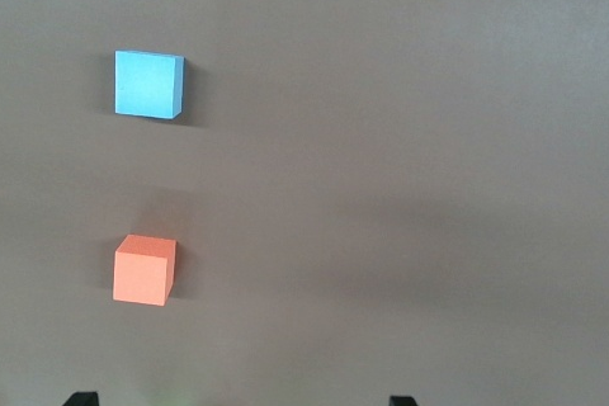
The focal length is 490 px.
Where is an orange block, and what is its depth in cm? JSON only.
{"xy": [144, 258], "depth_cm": 56.6}
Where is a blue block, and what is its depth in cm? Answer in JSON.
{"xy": [146, 76], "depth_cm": 49.4}
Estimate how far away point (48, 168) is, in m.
0.585
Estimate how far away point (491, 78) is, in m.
0.564
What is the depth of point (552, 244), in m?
0.639
